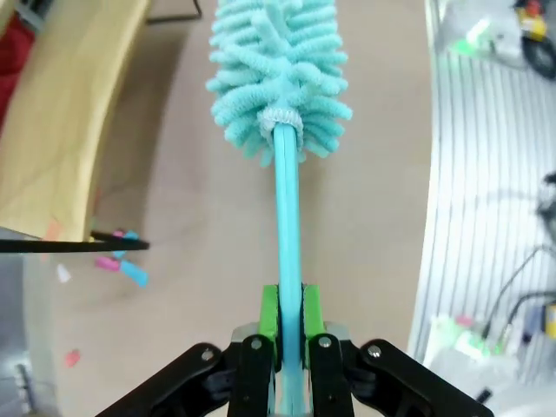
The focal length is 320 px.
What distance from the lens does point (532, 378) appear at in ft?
1.660

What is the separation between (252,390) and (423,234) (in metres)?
0.395

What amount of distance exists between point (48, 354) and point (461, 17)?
1119mm

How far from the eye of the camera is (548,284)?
1.701 feet

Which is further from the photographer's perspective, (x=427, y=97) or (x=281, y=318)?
(x=427, y=97)

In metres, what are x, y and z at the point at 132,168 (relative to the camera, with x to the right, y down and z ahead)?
(-0.235, -0.071, 0.449)

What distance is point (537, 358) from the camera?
0.508 metres

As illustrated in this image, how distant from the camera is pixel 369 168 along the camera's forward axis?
16.90 inches

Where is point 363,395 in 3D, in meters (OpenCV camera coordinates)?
(0.028, 0.064, 0.096)

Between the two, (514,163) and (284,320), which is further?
(514,163)

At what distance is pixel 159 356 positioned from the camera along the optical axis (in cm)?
42.5

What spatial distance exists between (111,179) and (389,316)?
0.470 m

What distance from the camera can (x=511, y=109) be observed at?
22.24 inches

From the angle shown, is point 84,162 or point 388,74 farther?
point 388,74

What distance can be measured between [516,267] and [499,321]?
0.119 m

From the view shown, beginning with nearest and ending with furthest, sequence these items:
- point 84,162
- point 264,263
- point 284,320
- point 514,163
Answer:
point 284,320, point 84,162, point 264,263, point 514,163

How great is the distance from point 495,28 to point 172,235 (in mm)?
779

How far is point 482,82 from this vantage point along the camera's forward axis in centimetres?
57.4

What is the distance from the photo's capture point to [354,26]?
452mm

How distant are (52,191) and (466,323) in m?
0.707

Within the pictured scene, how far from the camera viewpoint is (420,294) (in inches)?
21.38

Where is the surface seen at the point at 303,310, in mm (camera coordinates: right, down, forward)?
(8, 40, 127)

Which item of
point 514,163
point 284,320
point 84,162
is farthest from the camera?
point 514,163
